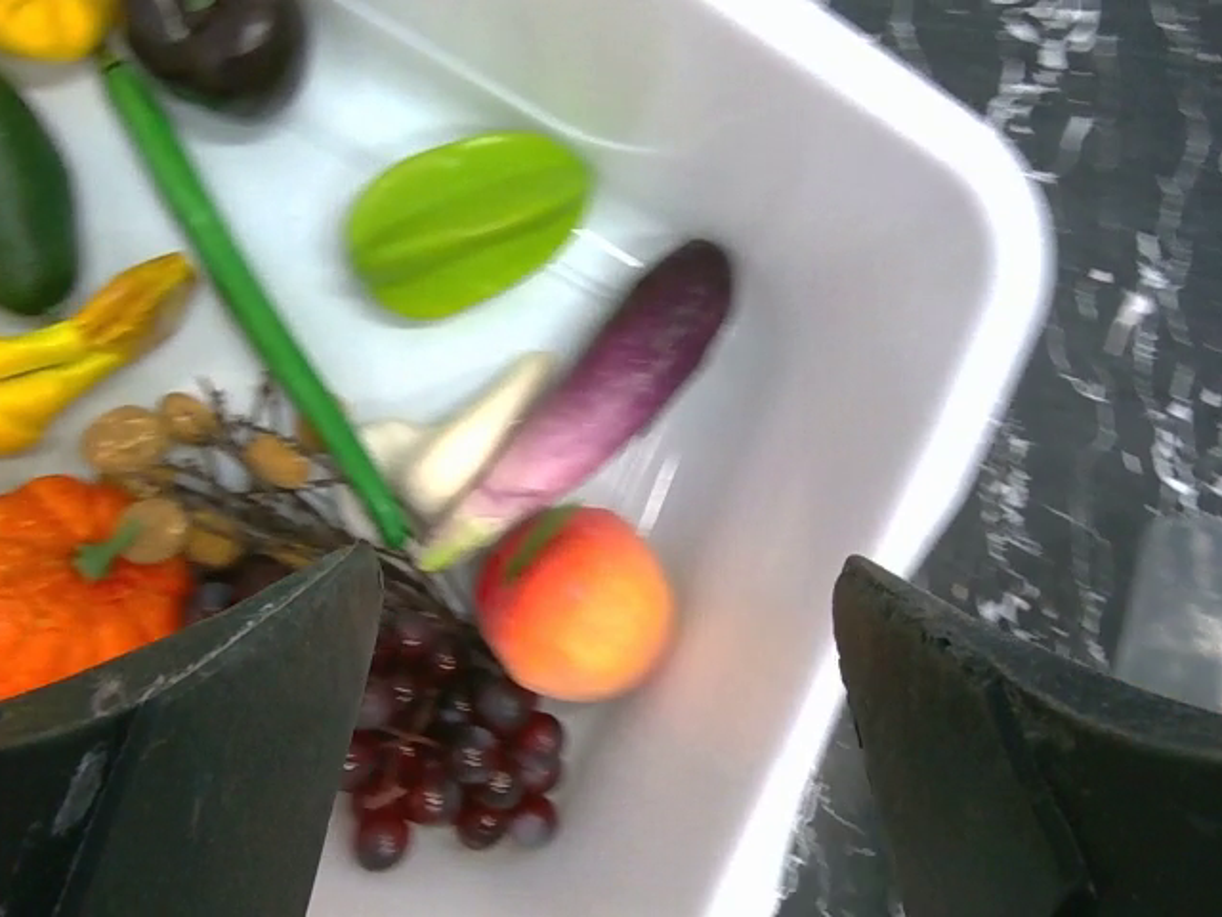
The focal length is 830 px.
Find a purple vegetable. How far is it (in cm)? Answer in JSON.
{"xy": [631, 373], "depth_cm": 31.5}
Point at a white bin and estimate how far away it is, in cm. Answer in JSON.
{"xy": [772, 142], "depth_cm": 25.8}
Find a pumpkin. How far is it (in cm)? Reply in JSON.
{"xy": [29, 606], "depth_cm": 25.0}
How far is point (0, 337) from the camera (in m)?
0.261
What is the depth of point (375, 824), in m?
0.274
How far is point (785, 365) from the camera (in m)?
0.336
